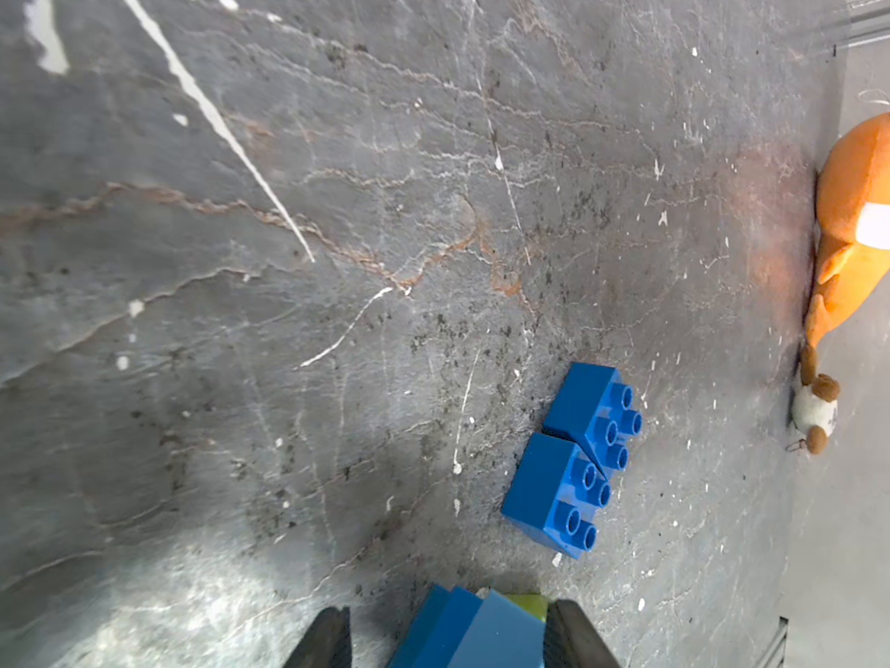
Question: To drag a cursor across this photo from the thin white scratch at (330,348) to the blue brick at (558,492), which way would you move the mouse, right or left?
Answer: Right

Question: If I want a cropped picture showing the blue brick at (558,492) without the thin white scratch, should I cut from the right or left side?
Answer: Left

